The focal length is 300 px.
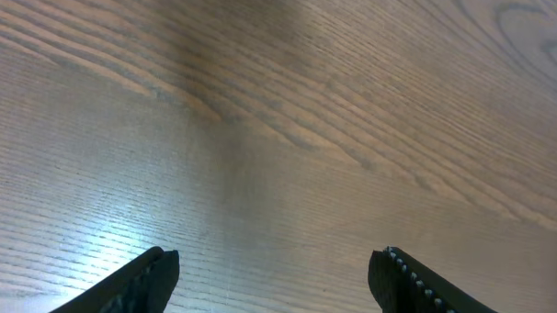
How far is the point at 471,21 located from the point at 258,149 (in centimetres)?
31.8

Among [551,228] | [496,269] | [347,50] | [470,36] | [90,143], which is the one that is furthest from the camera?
[551,228]

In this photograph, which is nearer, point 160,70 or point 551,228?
point 160,70

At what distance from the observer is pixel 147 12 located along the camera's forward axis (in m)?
0.25

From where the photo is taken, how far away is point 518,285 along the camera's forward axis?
44.0 cm

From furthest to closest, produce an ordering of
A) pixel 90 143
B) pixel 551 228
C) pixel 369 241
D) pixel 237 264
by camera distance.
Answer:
pixel 551 228 → pixel 369 241 → pixel 237 264 → pixel 90 143

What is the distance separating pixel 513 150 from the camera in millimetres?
416

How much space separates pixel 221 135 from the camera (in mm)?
281

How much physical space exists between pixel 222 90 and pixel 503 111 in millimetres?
377

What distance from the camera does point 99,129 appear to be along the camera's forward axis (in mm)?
248

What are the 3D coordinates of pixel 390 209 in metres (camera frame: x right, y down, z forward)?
(0.132, 0.063, 0.352)

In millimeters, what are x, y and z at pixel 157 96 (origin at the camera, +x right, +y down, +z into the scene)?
(-106, -52, 261)

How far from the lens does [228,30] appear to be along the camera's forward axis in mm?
277

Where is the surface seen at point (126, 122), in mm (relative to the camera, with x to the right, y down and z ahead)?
(-130, -29, 254)

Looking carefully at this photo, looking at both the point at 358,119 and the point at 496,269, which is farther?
the point at 496,269

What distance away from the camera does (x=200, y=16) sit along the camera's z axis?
26.8cm

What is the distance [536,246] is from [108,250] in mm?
570

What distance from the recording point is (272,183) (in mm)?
301

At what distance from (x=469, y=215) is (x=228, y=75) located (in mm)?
357

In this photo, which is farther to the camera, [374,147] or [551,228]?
[551,228]

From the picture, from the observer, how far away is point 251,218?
0.972 feet

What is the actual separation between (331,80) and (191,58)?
0.465 feet

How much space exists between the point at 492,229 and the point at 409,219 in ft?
0.49
